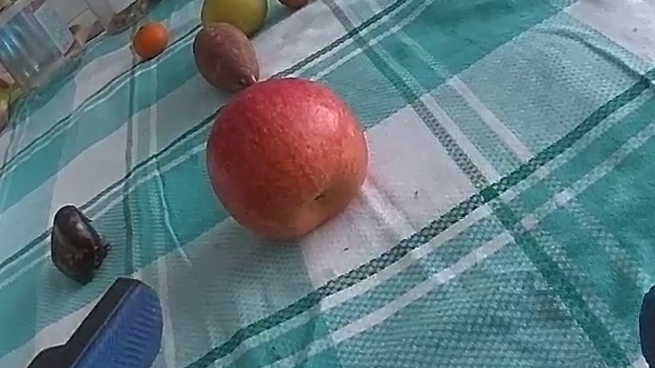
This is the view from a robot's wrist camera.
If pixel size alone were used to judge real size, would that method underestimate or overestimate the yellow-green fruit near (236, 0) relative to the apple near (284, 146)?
underestimate
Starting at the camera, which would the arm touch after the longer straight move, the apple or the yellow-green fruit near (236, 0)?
the yellow-green fruit
